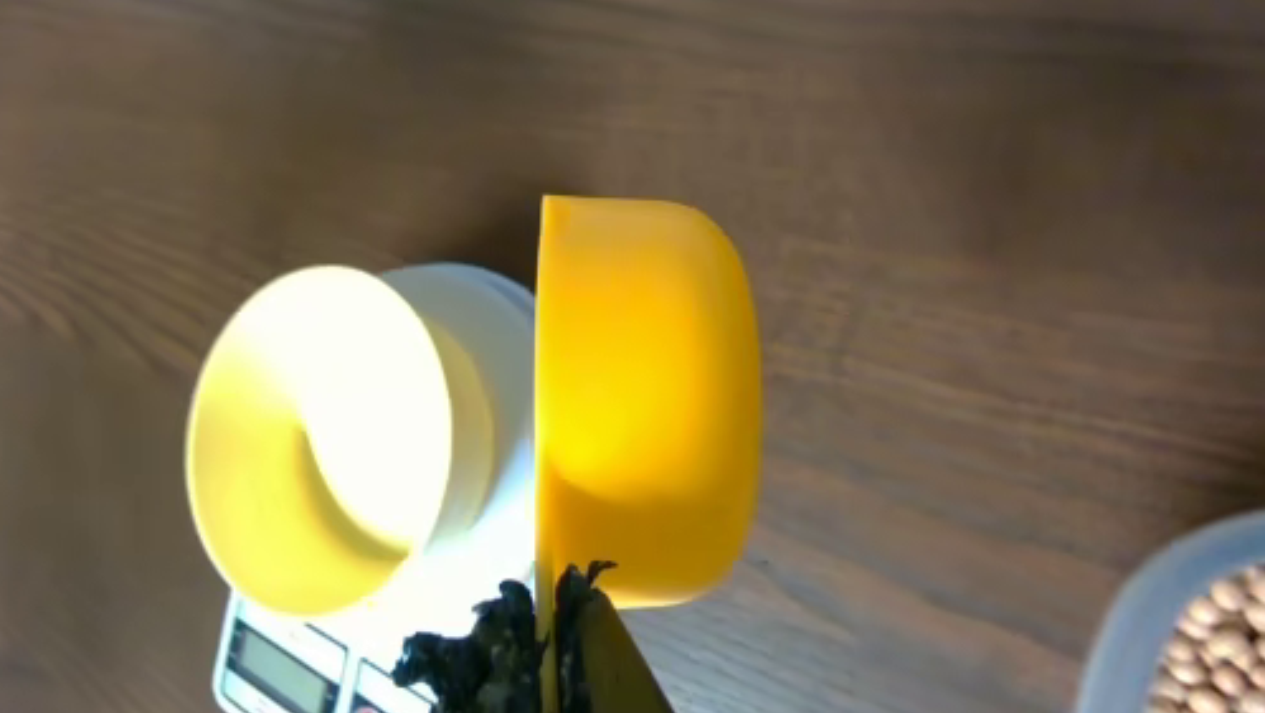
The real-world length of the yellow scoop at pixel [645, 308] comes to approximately 57 millimeters.
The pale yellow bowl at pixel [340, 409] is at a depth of 325 millimeters.
